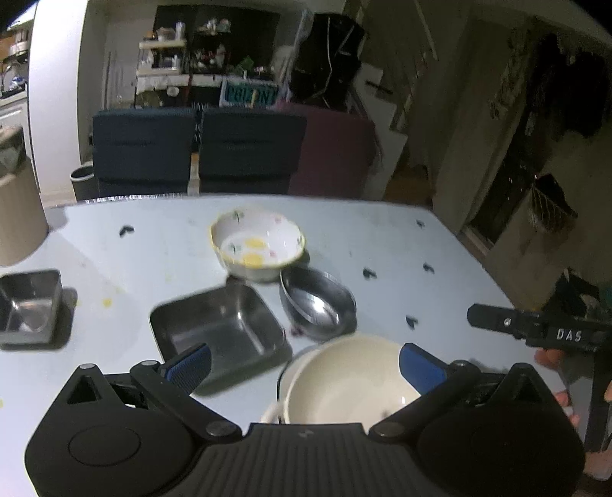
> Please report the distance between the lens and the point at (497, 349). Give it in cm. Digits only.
45.3
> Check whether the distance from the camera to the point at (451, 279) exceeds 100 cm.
No
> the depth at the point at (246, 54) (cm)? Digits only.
161.5
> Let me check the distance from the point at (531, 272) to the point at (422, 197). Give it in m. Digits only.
1.406
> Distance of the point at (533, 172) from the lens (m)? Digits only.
1.660
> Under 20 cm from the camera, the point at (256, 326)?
No
